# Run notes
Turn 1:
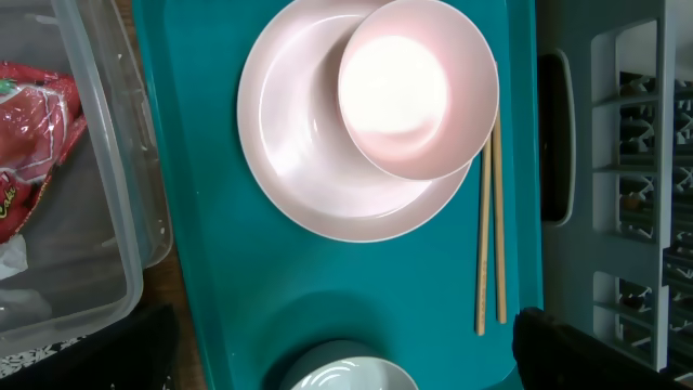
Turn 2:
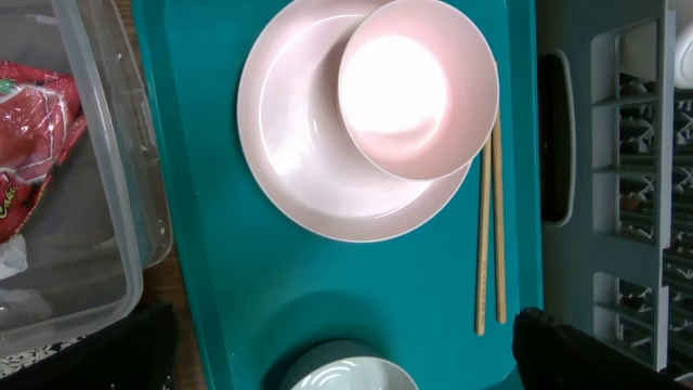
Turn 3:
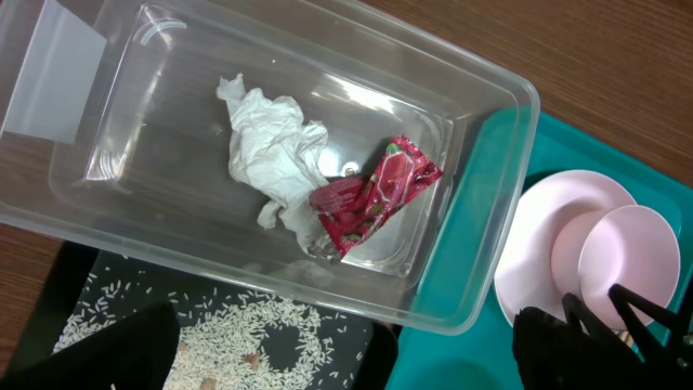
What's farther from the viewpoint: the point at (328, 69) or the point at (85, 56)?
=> The point at (328, 69)
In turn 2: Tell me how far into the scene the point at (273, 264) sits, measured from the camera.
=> 10.7 inches
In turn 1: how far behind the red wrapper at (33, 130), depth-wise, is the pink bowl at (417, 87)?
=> 3.0 inches
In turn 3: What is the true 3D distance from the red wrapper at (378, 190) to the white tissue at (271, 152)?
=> 3.7 inches
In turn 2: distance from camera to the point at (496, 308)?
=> 13.1 inches
